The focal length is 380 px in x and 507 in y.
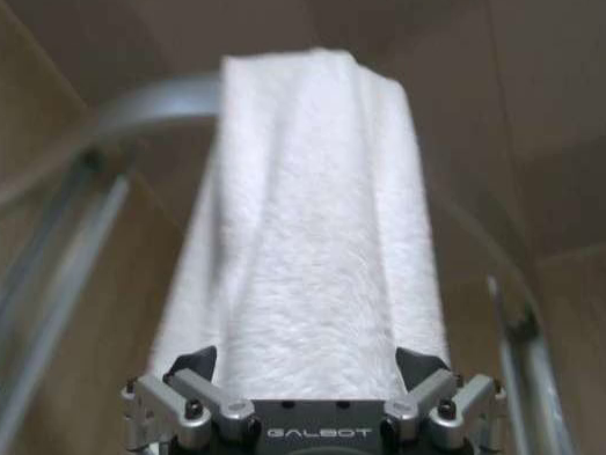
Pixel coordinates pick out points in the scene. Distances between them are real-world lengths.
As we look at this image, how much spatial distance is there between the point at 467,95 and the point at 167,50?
62.3cm

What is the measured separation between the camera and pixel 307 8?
2.305ft

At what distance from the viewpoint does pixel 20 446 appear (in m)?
0.672

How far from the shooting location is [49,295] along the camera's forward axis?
38.3cm

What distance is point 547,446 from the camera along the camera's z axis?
1.525ft

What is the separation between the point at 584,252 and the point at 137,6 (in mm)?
1107

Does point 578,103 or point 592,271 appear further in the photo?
point 592,271

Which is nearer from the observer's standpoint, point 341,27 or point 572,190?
point 341,27

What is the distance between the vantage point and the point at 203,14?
0.737 metres

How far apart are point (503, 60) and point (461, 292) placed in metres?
0.522

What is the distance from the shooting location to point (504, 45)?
0.689 meters

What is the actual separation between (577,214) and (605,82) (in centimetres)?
26.2

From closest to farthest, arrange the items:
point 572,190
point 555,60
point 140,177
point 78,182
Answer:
point 78,182
point 555,60
point 572,190
point 140,177

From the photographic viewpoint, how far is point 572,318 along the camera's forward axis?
894 millimetres

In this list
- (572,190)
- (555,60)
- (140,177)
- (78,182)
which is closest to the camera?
(78,182)

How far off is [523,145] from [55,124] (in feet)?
3.387

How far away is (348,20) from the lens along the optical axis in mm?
703

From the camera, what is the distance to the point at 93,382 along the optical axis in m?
0.815

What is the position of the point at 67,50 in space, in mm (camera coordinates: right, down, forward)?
(-531, -300, 821)

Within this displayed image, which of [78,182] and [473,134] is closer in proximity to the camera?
[78,182]

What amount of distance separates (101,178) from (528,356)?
0.600 m

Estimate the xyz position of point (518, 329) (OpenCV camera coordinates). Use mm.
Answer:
(302, 107, 533)

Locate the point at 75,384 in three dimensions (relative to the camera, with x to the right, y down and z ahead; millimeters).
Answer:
(-491, 255, 779)
